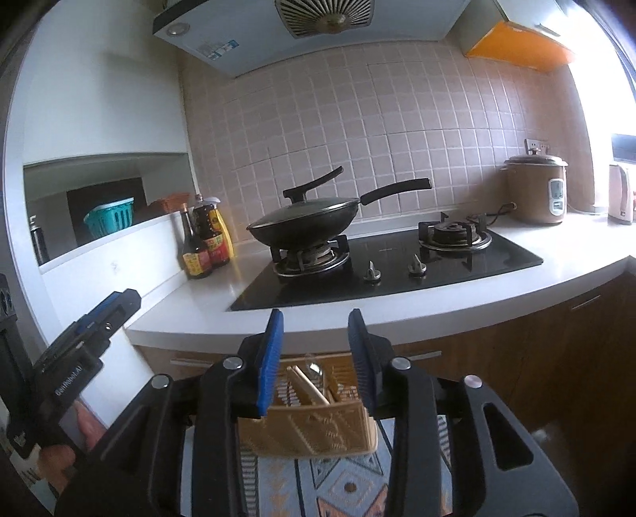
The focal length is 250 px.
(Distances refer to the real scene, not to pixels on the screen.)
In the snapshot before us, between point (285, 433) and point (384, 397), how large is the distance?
0.802 ft

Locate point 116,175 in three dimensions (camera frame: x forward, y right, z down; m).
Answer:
(0.728, -0.849, -0.352)

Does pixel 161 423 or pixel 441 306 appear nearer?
pixel 161 423

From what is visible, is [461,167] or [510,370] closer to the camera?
[510,370]

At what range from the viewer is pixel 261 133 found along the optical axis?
0.858 meters

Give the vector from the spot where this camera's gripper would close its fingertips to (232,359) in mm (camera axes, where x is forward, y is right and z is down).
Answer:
(-50, -32, 0)

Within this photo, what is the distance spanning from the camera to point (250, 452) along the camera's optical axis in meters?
0.283

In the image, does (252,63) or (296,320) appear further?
(252,63)

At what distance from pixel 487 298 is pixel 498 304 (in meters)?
0.024

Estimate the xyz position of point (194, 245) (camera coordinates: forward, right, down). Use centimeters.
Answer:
(78.8, -43.5, -4.7)

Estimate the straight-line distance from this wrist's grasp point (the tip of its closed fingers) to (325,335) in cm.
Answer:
28.0

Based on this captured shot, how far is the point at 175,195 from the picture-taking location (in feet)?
2.808

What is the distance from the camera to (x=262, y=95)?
2.623 feet

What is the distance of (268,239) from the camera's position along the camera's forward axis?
605 millimetres

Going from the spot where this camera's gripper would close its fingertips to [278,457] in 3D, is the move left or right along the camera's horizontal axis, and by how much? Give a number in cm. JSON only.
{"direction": "left", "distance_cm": 5.9}

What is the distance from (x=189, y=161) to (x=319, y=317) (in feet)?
2.965

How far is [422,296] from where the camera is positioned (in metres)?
0.414

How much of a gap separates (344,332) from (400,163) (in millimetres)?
702

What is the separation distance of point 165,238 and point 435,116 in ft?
3.598

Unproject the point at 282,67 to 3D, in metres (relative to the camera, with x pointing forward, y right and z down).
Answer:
(0.748, -0.137, -0.759)

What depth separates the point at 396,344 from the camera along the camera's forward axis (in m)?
0.384

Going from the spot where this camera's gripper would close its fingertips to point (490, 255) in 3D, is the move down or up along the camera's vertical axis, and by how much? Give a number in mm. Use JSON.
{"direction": "up", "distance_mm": 45}

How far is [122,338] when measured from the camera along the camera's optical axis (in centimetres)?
49.7

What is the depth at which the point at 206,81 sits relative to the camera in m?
0.791

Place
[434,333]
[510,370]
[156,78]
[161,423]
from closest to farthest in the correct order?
[161,423]
[434,333]
[510,370]
[156,78]

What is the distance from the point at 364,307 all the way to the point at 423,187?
28.8 centimetres

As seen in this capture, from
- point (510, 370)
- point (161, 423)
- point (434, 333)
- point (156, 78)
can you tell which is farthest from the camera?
point (156, 78)
